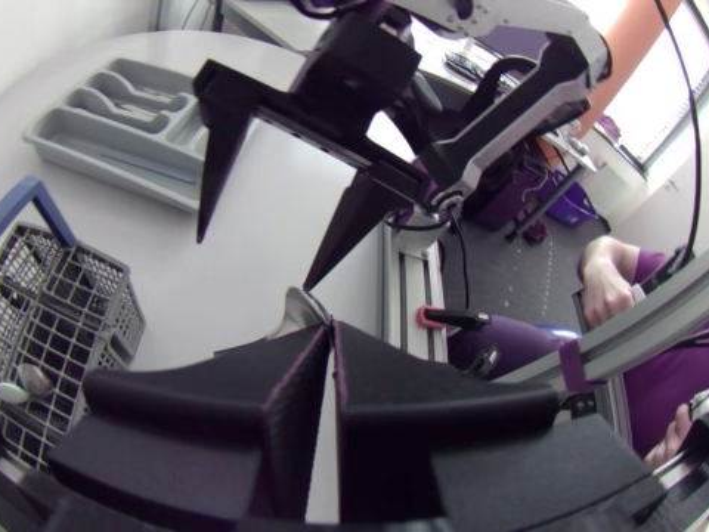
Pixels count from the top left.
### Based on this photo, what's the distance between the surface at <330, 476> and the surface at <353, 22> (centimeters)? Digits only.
39.6

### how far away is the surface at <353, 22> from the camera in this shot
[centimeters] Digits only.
12.1

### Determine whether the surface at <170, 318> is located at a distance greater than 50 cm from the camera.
no

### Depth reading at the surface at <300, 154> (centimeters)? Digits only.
56.4

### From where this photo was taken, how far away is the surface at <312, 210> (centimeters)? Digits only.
50.6

